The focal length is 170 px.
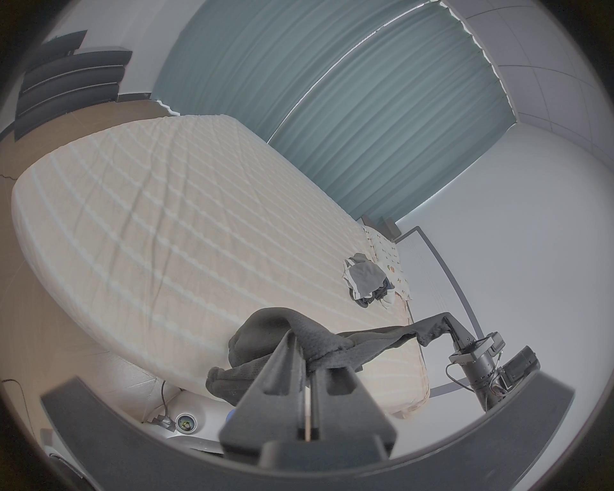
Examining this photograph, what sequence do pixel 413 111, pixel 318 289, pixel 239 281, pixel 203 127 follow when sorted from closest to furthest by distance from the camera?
pixel 239 281 < pixel 318 289 < pixel 203 127 < pixel 413 111

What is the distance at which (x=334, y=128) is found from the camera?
4.435ft

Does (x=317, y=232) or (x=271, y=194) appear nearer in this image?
(x=271, y=194)

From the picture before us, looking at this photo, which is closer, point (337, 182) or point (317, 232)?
point (317, 232)

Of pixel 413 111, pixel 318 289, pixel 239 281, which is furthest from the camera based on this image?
pixel 413 111

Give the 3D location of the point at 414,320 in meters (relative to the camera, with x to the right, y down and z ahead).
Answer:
(0.829, 0.576, 1.065)

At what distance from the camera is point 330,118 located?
1.297 metres

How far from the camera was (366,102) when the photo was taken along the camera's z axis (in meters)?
1.163

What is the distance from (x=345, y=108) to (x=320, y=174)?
69.7cm

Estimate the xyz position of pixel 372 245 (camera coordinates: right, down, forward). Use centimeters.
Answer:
(57.8, -0.2, 140.2)

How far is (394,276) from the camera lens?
3.772ft

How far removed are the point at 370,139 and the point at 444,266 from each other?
1.324 meters

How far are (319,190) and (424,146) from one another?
48.29 inches

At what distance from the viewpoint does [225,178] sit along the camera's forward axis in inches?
23.48

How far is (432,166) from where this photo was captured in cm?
143.7

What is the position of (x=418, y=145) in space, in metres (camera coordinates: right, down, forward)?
(1.138, -1.014, 1.332)

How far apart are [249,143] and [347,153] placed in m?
0.971

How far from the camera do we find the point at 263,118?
1320 millimetres

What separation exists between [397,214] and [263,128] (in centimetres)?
178.0

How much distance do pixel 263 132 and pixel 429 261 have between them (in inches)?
76.42

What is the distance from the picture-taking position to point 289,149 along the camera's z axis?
151.8 cm

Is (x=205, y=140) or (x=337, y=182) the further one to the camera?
(x=337, y=182)

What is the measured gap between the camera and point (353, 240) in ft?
3.914
